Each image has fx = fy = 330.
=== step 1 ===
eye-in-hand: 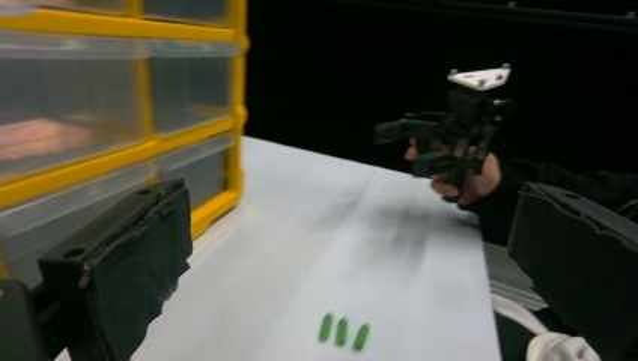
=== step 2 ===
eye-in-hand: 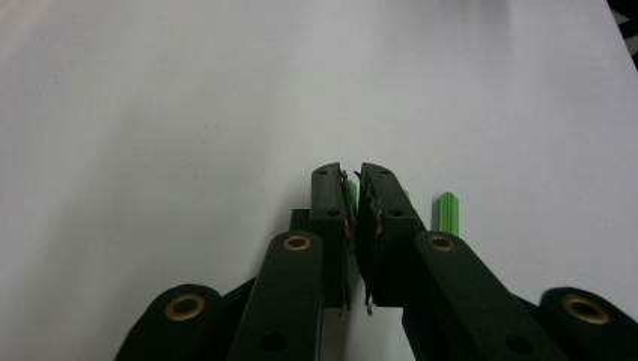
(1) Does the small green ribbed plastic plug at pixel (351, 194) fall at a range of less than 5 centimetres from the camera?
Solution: No.
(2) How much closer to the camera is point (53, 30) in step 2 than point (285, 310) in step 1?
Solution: 15.1 centimetres.
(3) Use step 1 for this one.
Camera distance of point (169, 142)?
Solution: 29.6 centimetres.
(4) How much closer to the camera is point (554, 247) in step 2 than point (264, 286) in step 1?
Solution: 19.1 centimetres.
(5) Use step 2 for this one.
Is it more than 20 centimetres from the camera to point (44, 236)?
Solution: No.
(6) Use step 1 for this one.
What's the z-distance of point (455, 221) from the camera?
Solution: 47.0 centimetres.
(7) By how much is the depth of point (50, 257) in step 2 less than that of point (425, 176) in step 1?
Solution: 24.7 centimetres.
